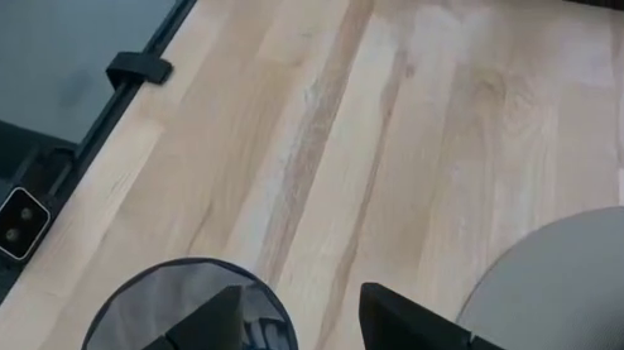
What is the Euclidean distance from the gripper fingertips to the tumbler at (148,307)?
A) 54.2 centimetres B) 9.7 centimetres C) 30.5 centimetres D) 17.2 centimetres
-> B
